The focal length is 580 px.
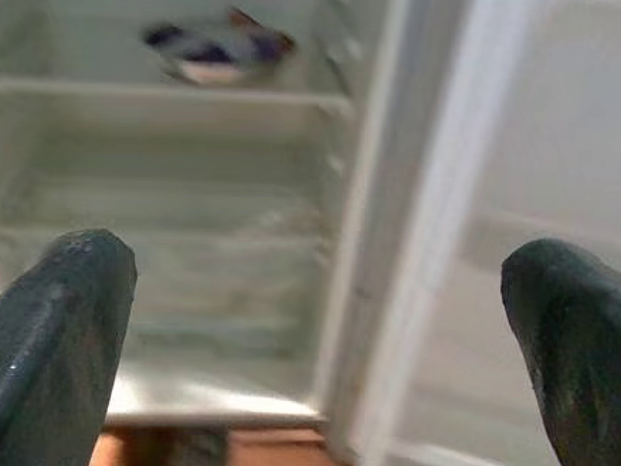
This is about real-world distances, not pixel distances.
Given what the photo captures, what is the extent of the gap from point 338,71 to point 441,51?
0.699 feet

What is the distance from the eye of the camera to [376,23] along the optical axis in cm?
50.2

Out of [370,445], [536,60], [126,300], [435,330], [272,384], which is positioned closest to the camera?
[126,300]

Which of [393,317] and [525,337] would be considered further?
[393,317]

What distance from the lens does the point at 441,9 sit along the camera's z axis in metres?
0.410

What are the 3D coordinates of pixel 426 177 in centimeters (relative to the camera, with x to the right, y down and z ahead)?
(8.8, -4.2, 45.0)

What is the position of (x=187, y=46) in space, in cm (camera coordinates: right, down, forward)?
(-11.9, -18.0, 54.4)

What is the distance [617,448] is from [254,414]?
0.714 metres

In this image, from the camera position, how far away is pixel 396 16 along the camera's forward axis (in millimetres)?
451

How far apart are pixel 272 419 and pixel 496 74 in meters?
0.551

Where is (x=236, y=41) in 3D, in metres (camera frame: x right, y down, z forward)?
(-0.074, -0.188, 0.562)

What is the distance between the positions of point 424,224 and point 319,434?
427 millimetres

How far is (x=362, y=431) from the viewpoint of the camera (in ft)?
2.157

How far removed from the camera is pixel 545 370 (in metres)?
0.091

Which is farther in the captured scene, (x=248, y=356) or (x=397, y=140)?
(x=248, y=356)

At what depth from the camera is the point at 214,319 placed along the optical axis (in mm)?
758

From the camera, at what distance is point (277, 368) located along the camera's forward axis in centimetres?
79.2

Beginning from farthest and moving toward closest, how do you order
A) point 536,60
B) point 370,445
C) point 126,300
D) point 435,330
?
point 370,445
point 435,330
point 536,60
point 126,300

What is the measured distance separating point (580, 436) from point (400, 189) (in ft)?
1.356

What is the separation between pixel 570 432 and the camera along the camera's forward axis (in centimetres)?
8.4

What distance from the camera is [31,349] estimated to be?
62mm

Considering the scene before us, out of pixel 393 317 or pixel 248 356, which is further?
pixel 248 356
